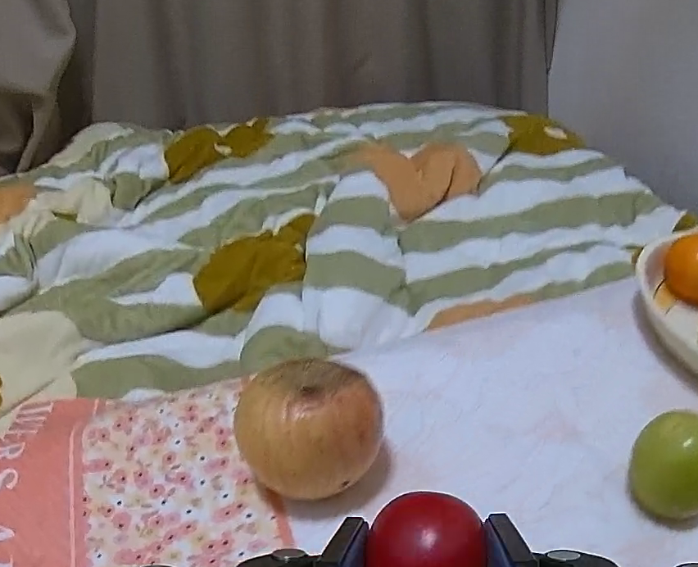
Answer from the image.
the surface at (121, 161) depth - 1073 mm
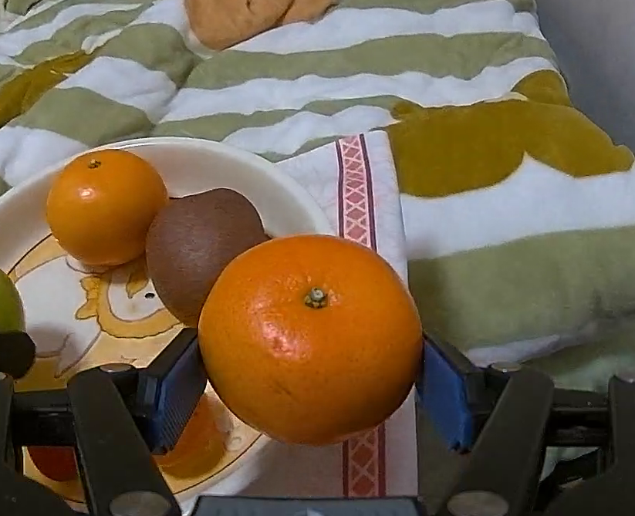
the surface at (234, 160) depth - 271 mm
